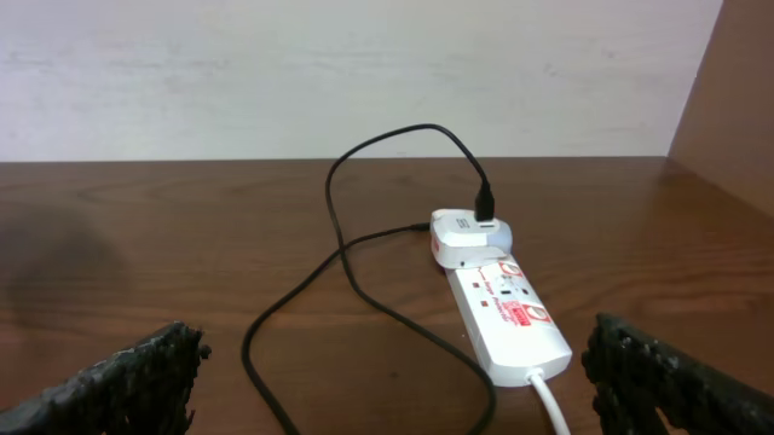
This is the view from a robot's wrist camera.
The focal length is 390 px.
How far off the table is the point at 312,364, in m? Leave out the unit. 0.000
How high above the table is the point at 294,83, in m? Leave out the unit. 0.116
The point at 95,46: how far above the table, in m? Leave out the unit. 0.162
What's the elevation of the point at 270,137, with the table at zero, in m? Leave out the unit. 0.036
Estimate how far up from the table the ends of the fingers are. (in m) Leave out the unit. 0.166
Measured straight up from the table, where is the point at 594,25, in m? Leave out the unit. 0.201
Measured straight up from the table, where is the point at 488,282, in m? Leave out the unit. 0.025
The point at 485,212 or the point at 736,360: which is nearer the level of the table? point at 736,360
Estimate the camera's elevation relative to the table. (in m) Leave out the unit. 0.244
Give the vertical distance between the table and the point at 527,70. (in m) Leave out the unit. 0.137
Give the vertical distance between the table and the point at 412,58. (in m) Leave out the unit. 0.151
